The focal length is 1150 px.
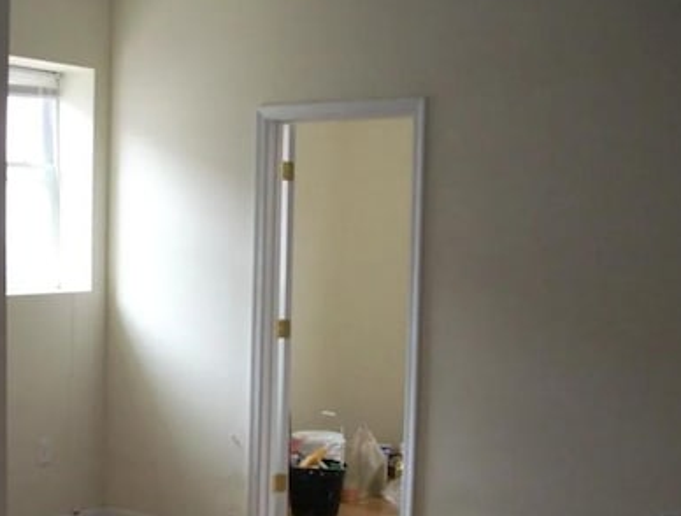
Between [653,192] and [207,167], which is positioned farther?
[207,167]

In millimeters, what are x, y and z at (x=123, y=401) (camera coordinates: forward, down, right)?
(5524, 694, -1053)

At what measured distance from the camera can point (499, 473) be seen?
4461 mm

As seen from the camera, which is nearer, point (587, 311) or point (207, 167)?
point (587, 311)

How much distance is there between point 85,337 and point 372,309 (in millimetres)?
2009

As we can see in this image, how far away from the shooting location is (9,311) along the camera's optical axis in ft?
16.5

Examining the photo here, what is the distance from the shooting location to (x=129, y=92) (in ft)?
17.9

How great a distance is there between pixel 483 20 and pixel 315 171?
94.2 inches

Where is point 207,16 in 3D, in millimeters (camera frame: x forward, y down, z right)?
(5217, -1082, -597)

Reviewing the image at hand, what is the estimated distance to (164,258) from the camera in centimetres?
537

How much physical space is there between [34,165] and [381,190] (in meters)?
2.26

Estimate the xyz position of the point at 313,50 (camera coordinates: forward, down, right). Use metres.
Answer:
(4.91, -0.87, -0.12)

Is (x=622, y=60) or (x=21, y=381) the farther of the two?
(x=21, y=381)

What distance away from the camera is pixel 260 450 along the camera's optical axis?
512 cm

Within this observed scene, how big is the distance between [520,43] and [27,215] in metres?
2.37

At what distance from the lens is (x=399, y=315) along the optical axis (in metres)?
6.80

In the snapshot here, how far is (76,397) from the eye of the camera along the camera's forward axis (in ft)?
17.8

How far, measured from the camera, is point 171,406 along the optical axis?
5.37 meters

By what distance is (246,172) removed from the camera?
5.12 metres

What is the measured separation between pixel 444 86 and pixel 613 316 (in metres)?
1.10

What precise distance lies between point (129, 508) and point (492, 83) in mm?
2676
